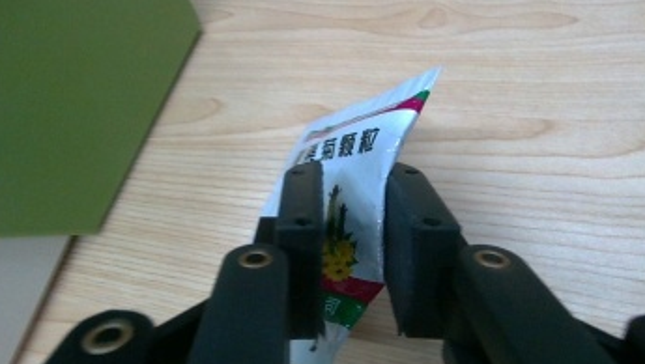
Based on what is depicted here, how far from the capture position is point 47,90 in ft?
0.420

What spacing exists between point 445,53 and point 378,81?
0.105ft

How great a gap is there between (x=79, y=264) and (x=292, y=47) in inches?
5.21

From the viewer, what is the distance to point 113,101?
15.7cm

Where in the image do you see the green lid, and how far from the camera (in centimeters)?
[34, 86], 12.4 centimeters

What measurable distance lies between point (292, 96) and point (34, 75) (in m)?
0.095

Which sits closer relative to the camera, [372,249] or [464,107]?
[372,249]

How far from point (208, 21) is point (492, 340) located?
0.212 m

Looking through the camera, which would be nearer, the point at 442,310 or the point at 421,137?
the point at 442,310

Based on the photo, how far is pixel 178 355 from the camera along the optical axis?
0.065m

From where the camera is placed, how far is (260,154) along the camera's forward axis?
0.543 ft

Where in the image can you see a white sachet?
(365, 146)

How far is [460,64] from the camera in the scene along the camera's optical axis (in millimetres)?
172

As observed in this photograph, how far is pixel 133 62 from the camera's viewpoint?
0.541 ft

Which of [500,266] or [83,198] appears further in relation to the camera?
[83,198]

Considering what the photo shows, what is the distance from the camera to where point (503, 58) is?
17.0cm

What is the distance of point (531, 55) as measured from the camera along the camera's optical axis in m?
0.169

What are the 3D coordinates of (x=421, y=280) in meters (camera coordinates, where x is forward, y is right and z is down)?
(0.078, 0.019, 0.019)

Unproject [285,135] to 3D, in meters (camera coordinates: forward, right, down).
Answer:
(0.168, -0.016, -0.019)
